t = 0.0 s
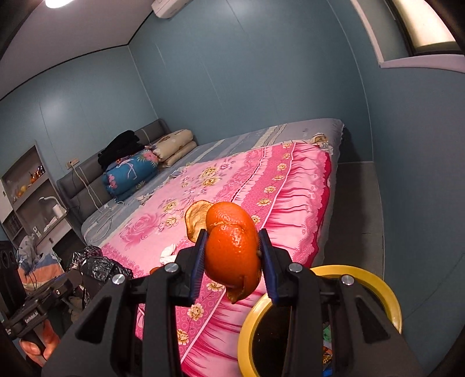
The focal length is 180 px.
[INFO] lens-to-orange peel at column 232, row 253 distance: 9.3 cm
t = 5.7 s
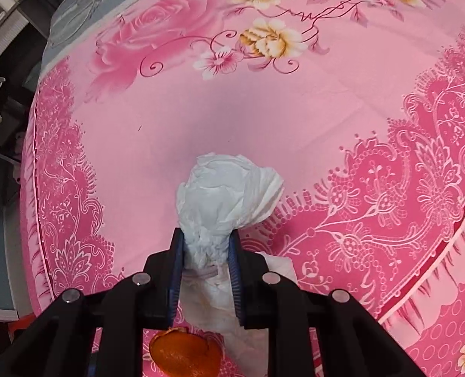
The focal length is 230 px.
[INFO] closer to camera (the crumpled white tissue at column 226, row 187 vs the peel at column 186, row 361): the crumpled white tissue
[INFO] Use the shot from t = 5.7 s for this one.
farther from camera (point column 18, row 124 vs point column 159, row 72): point column 18, row 124
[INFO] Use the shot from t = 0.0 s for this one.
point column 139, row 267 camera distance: 59.8 cm
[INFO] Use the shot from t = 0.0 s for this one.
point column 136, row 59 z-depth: 199.5 cm
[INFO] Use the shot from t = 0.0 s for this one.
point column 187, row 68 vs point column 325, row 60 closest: point column 325, row 60
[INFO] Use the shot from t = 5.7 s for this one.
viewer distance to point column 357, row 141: 18.9 cm
